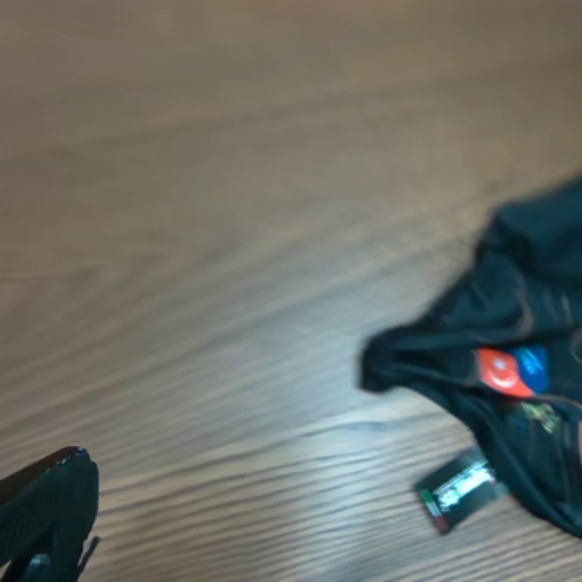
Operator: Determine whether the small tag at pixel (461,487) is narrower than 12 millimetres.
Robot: no
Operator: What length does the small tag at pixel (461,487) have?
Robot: Roughly 42 millimetres at its longest.
